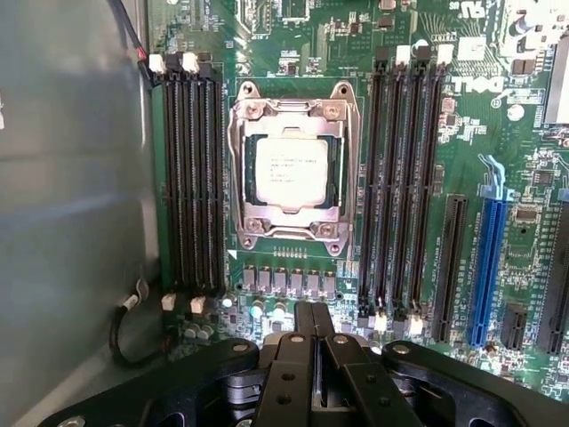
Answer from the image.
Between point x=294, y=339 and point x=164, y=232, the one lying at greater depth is point x=164, y=232.
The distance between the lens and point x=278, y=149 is 21 centimeters.
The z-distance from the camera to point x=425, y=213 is 20 centimeters.
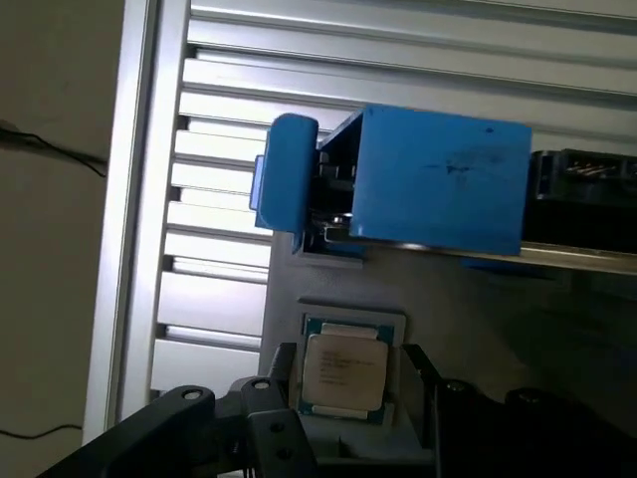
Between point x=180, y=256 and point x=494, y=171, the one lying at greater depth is point x=180, y=256.
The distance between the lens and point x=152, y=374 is 22 centimeters.
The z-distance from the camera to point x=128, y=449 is 8 centimeters.
